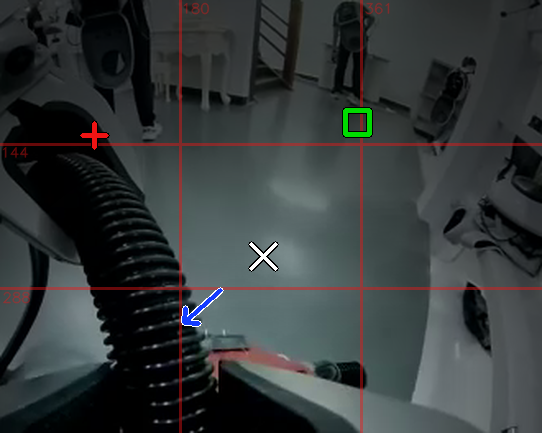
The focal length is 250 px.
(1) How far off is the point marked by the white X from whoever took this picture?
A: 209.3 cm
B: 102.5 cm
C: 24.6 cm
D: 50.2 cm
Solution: B
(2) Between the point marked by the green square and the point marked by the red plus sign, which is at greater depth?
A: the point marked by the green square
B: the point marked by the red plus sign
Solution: A
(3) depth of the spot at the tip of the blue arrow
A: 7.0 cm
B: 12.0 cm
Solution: A
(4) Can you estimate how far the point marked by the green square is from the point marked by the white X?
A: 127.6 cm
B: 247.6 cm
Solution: B
